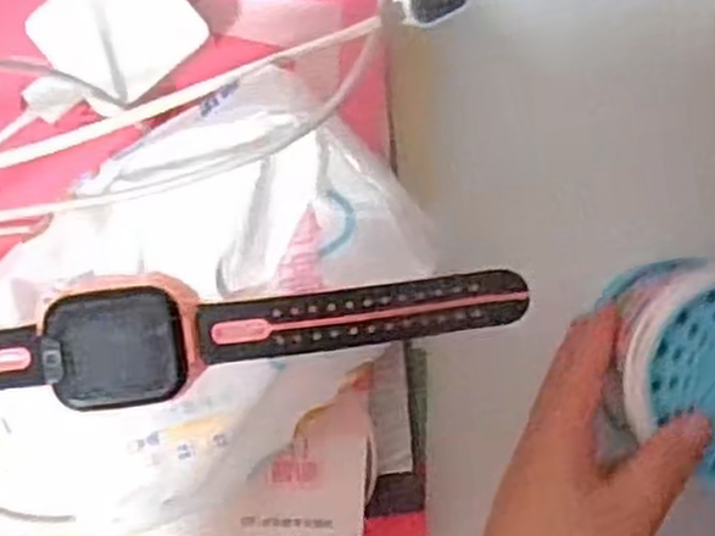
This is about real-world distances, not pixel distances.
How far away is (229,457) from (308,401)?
3.3 cm

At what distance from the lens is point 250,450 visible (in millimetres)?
331

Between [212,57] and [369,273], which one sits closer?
[369,273]

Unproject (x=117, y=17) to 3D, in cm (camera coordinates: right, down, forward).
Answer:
(-8.4, -8.9, 34.4)

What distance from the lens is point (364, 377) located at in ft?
1.24

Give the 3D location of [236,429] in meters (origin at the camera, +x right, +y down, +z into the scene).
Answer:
(-0.040, 0.055, 0.324)

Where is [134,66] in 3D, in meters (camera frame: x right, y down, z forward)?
(-0.079, -0.072, 0.346)

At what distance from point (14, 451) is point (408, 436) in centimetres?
14.9

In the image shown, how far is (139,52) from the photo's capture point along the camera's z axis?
346mm

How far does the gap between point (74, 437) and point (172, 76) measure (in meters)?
0.13

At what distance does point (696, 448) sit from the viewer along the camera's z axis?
1.134 ft

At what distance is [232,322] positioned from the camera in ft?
1.05

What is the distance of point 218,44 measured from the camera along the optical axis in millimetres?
365

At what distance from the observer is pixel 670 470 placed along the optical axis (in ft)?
1.12

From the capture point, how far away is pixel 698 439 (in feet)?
1.14

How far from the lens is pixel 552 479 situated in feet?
1.13

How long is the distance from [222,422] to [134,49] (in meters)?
0.14

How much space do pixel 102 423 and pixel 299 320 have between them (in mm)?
76
